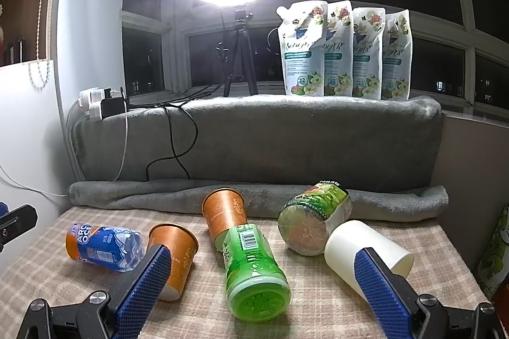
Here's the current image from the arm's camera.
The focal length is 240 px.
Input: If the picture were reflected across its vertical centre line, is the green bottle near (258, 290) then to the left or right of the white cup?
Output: right
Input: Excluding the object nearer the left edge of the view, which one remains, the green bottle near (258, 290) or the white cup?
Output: the white cup
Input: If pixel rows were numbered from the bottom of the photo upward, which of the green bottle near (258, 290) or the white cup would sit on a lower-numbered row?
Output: the green bottle
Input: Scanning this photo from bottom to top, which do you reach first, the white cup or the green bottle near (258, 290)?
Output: the green bottle
